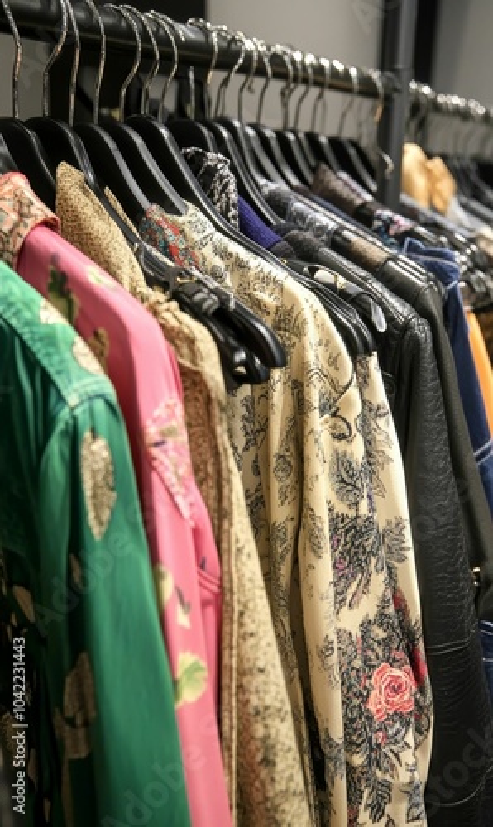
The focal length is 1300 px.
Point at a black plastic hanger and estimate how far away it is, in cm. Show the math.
Position in the image: (229, 139)
Edges: (202, 27), (268, 224)
Size in pixels = √((268 − 202)² + (224 − 27)²) = 208 px
Real size ≈ 26.0 cm
Depth = focal length × real size / size in pixels = 1300 × 26.0 / 208 = 162.5 cm
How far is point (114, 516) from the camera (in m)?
1.13
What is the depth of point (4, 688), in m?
1.29
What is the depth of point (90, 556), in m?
1.12
